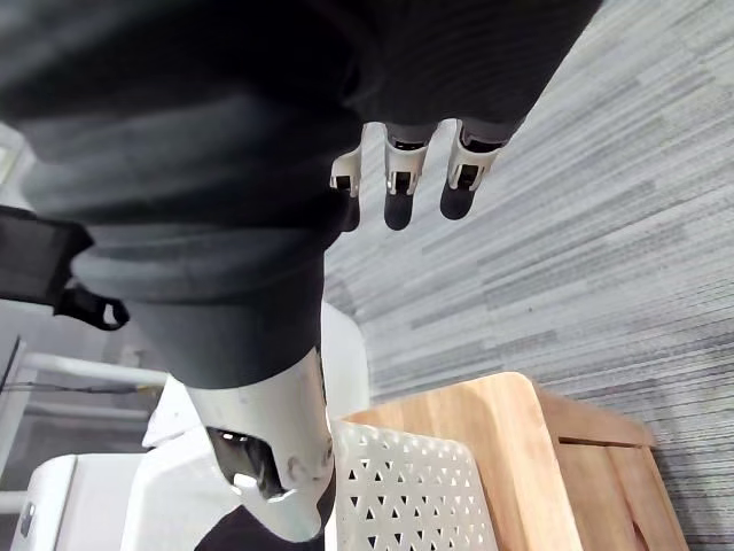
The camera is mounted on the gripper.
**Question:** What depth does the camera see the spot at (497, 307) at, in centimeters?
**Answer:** 68.2 centimeters.

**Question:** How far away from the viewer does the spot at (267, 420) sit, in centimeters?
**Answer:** 7.0 centimeters.

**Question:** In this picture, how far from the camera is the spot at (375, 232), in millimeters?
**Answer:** 1017 millimeters.

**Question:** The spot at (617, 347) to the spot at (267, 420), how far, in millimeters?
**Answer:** 609 millimeters.

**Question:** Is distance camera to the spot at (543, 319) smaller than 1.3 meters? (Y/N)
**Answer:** Y.

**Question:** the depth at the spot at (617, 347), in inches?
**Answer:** 20.4 inches.

